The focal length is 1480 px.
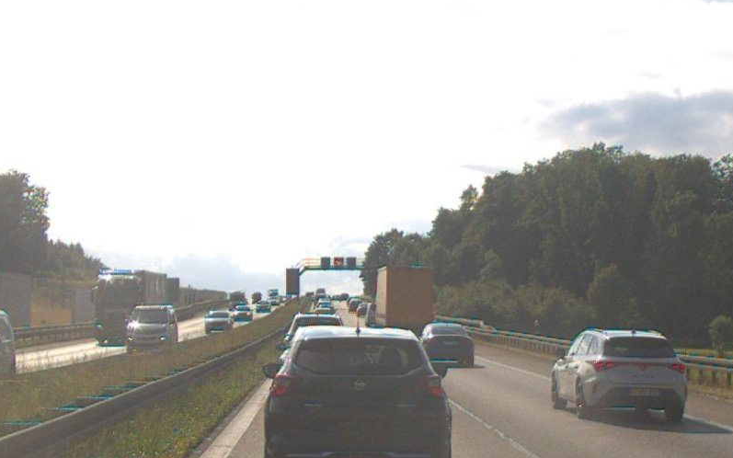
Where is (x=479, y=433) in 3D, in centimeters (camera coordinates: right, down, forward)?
(160, 274, 2074)

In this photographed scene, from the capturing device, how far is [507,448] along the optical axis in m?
18.4

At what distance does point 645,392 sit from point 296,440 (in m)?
11.7

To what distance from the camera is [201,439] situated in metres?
18.7

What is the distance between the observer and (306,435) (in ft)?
43.3

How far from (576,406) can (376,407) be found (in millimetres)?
14923

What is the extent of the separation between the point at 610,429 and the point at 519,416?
3.35 metres

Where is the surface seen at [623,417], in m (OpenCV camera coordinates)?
(4.31, 3.02, 24.74)

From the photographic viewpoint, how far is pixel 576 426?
2260cm

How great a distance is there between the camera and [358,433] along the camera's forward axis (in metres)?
13.0

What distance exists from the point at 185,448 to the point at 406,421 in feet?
14.7

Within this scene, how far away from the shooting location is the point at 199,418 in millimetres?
19871

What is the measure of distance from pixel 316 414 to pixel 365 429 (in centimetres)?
49

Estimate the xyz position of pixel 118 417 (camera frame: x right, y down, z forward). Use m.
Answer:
(-2.57, 1.86, 15.35)

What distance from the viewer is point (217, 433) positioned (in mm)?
20178

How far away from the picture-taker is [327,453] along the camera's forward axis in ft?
42.8

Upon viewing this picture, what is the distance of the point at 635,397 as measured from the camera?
931 inches
